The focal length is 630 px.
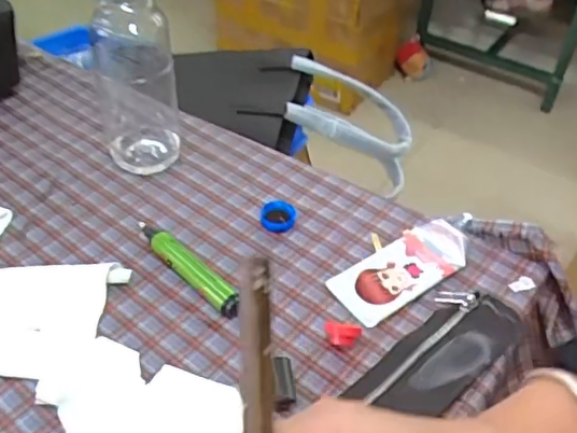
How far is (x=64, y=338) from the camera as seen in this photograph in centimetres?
44.2

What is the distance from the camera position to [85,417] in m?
0.401

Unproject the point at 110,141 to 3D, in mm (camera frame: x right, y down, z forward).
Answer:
(-174, -73, 612)

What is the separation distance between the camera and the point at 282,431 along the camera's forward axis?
0.234m

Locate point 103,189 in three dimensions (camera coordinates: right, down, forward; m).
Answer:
(-0.169, -0.025, 0.571)

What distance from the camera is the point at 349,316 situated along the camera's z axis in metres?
0.472

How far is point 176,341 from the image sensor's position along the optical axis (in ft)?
1.475

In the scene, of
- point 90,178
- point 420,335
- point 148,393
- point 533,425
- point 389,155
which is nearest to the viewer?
point 533,425

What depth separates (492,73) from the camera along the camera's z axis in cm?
219.2

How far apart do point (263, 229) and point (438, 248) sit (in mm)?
146

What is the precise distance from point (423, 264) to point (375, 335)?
0.259ft

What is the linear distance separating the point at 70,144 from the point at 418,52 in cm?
171.3

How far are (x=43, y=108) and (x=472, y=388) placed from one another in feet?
1.668

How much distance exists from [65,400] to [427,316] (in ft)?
0.862

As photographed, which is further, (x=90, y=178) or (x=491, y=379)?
(x=90, y=178)

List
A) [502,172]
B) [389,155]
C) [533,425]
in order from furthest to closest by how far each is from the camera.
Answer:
[502,172] → [389,155] → [533,425]

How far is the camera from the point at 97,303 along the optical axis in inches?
18.40

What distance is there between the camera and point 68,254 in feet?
1.665

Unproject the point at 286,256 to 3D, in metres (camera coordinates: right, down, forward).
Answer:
(-0.001, 0.033, 0.513)

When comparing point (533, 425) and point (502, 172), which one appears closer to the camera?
point (533, 425)

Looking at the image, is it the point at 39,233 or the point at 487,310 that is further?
the point at 39,233

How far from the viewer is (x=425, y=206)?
188.0 centimetres

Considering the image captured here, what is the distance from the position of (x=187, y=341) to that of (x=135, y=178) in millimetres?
191
